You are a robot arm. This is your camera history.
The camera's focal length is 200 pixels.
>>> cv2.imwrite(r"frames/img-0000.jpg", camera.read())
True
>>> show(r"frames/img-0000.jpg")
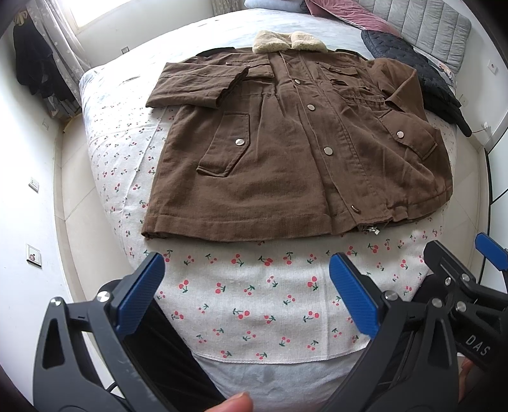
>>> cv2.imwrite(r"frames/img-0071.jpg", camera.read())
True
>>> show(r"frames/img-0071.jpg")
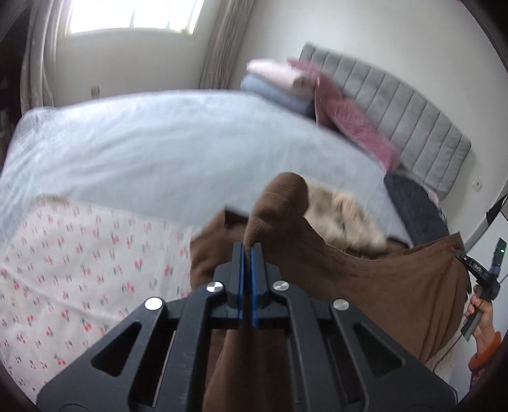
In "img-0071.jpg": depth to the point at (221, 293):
3.0 inches
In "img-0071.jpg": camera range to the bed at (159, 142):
19.3 inches
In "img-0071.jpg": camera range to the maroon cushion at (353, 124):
42.3 inches
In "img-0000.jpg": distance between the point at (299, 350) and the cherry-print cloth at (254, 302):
3.1 inches
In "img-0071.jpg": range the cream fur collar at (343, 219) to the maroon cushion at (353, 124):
38.8 inches
